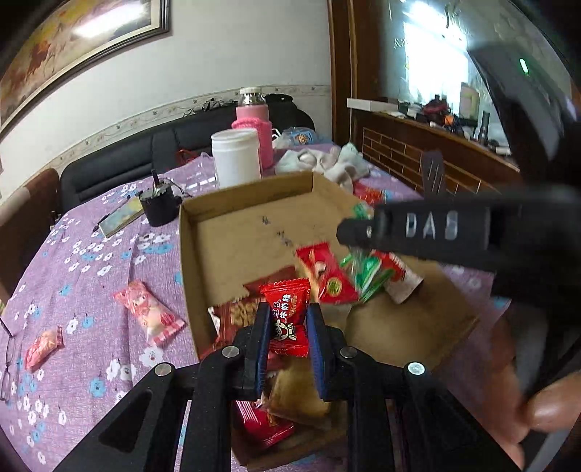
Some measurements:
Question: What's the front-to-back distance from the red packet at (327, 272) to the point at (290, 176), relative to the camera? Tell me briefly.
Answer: Just about 14.1 cm.

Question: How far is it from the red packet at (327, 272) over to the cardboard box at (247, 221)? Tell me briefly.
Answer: 15.4 cm or so.

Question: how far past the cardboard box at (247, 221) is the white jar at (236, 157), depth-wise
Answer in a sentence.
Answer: The gap is 4.4 cm.

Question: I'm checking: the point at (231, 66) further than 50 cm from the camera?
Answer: Yes

